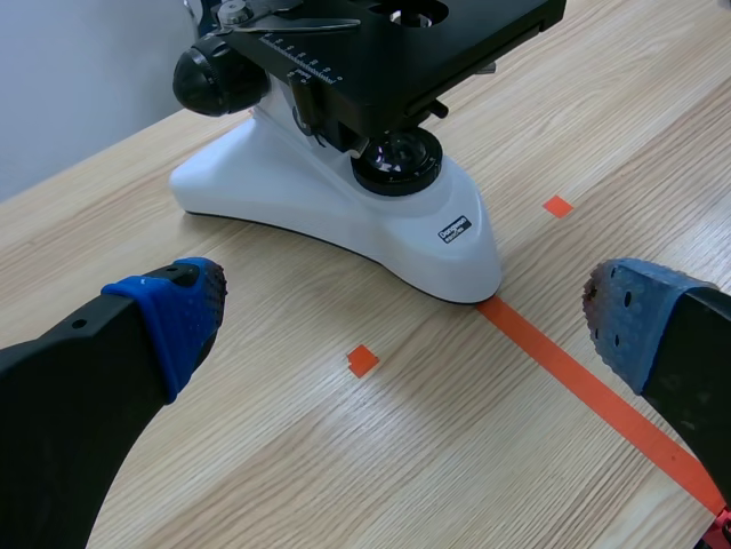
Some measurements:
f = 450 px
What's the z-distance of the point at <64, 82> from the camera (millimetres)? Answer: 1089
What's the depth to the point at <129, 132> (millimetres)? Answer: 1268
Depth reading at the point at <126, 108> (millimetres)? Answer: 1241
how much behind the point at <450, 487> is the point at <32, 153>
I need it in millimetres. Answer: 817
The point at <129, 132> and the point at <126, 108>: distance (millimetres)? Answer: 64
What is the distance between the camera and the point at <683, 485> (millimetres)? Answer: 258
